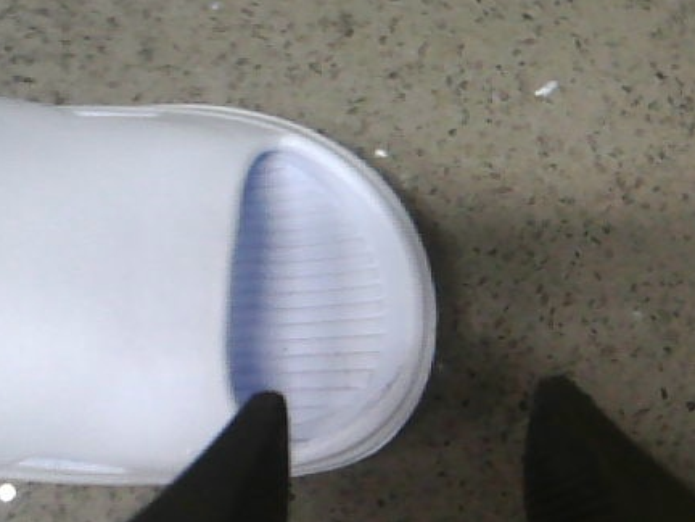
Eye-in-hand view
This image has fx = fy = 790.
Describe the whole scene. A pale slipper with a ridged insole extends in from the left side, its rounded toe pointing right. It rests on a brownish-grey speckled floor with a few small white bits scattered on it. Two dark, blurry gripper fingers reach in from the bottom.
At what distance from the camera does pixel (320, 468) appear? Round it. Tell me briefly. The depth of pixel (320, 468) is 0.20m.
I want to know how far the slipper @ (150, 295) is from pixel (364, 353). Round it. Tell me briefly. The slipper @ (150, 295) and pixel (364, 353) sit about 0.05m from each other.
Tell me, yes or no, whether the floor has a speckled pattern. Yes, the floor is speckled.
what depth is the slipper @ (150, 295) at
Round it. Answer in a sentence. From where the picture was taken, the slipper @ (150, 295) is about 0.18m away.
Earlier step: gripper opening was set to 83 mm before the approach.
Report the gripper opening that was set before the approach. 83 mm
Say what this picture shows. A white slip-on slipper with an open toe lies on a speckled floor, with dark gripper fingers at the bottom edge.
